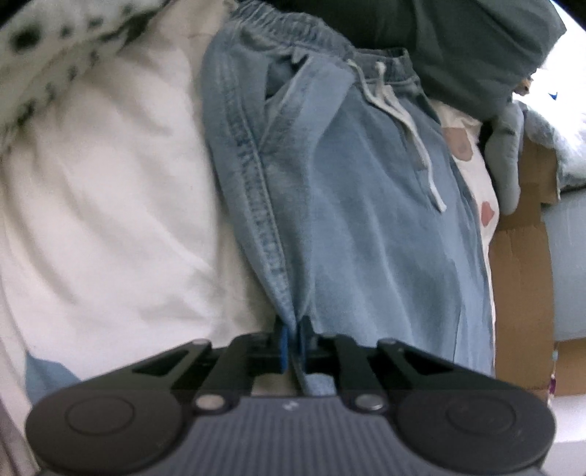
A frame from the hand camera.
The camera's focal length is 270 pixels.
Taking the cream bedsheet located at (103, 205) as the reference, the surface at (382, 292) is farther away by 115 mm.
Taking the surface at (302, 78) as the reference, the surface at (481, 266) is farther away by 295 mm.
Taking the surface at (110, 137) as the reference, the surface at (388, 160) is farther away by 144 mm.
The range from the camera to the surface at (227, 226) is 152 mm.
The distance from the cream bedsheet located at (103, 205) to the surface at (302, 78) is 148 mm.
